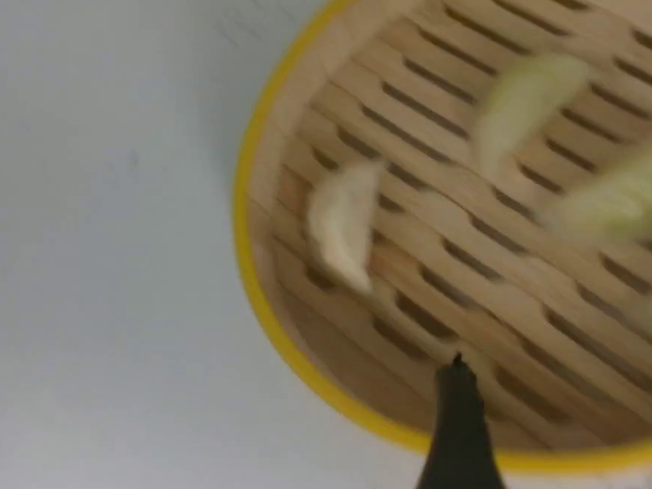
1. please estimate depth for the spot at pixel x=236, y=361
Its depth is about 310 millimetres.
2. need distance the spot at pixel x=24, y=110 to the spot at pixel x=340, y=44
Around 191 millimetres.
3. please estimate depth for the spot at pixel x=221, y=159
Its depth is about 336 millimetres.
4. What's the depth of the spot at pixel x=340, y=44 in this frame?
About 292 millimetres.
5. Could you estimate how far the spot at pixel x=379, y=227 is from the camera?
About 275 millimetres.
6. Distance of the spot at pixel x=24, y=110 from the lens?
About 376 millimetres from the camera.
